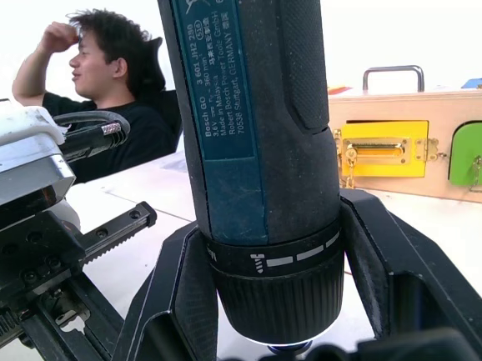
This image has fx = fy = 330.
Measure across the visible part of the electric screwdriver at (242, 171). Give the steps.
Real span ≈ 3.4 cm
Opposite edges: (190, 177), (336, 161)
Span in the image = √((336 - 190)² + (177 - 161)²) = 147 px
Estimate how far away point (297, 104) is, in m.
0.066
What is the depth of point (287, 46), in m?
0.063
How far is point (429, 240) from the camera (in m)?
0.065
